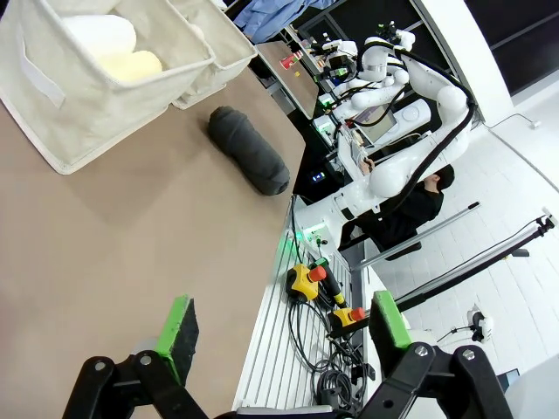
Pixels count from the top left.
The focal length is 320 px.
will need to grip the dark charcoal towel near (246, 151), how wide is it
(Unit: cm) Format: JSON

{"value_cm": 7}

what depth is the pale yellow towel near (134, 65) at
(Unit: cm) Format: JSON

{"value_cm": 38}

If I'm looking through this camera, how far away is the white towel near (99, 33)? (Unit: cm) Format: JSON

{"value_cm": 34}

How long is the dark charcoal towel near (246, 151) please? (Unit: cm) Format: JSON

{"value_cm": 22}

